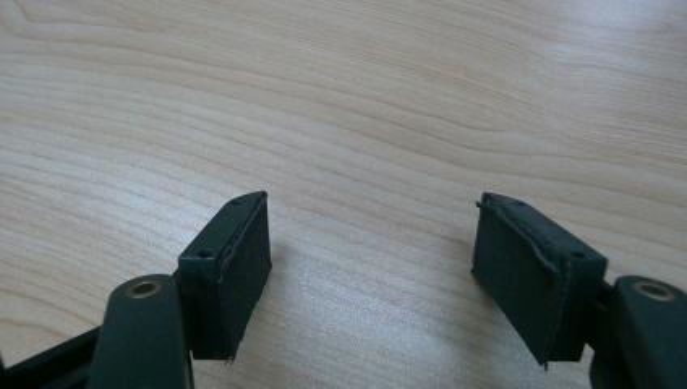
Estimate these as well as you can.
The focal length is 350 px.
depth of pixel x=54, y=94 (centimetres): 14.2
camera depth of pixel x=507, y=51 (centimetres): 15.5
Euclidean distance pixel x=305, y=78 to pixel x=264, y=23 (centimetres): 4.3
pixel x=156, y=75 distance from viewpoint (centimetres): 14.7
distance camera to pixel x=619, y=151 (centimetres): 12.7
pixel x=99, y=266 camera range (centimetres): 10.6
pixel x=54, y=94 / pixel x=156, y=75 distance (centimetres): 4.0
